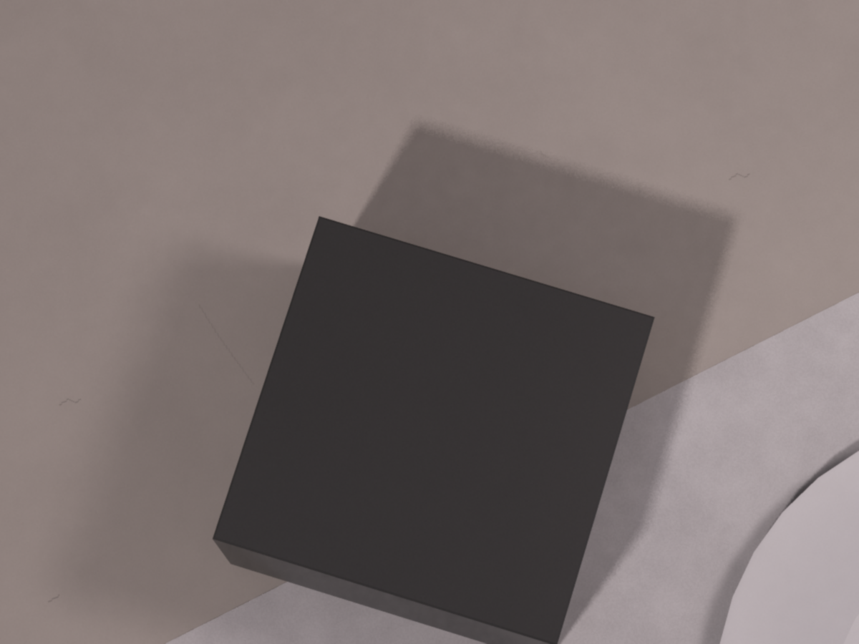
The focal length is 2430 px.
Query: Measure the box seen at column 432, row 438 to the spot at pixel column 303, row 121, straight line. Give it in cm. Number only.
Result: 18.5
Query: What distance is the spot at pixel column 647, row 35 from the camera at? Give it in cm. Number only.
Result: 105.8
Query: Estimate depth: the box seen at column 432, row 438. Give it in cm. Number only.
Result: 93.2
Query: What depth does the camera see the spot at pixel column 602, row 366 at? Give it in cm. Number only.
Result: 93.8
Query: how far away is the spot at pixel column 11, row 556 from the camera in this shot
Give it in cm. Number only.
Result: 101.0
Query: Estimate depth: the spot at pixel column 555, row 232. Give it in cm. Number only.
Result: 103.9
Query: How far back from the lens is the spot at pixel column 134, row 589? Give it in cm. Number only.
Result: 100.7
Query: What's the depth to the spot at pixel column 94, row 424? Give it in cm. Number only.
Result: 102.2
